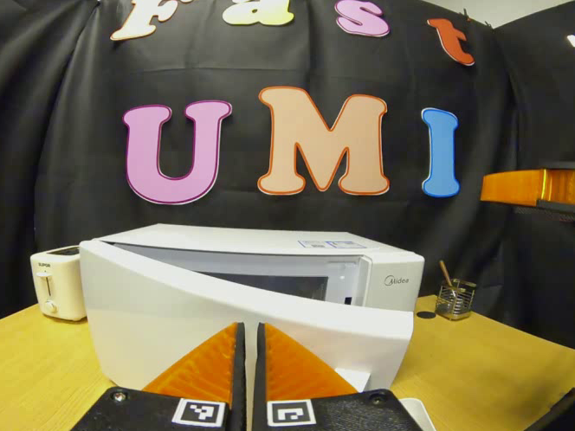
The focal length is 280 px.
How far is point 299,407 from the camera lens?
0.217 feet

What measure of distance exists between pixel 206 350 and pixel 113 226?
689 mm

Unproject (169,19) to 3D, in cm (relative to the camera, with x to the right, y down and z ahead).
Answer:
(-35.8, -72.4, 62.0)

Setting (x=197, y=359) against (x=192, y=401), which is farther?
(x=197, y=359)

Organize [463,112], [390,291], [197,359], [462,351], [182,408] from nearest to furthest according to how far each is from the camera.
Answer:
1. [182,408]
2. [197,359]
3. [390,291]
4. [462,351]
5. [463,112]

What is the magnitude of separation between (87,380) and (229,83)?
30.31 inches

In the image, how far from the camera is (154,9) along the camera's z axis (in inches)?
24.33

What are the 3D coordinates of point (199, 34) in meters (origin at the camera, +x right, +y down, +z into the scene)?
(-0.242, -0.611, 0.624)

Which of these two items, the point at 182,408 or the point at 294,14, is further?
the point at 294,14

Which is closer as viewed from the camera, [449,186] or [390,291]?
[390,291]

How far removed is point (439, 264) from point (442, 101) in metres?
0.55

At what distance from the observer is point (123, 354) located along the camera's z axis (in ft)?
0.69

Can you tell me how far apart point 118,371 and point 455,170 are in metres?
0.91

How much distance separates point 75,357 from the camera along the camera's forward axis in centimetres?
29.1

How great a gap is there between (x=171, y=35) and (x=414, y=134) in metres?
0.79

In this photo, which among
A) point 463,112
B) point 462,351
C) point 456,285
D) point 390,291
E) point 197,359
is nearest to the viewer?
point 197,359

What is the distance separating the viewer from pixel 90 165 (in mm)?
615

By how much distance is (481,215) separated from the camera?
0.73 m

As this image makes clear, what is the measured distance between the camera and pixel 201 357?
0.10 metres

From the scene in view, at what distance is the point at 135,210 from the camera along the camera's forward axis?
2.126 ft

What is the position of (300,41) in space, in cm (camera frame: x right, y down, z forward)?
(5.5, -55.1, 63.8)

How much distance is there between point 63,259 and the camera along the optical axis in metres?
0.41

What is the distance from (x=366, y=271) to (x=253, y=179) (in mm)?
421
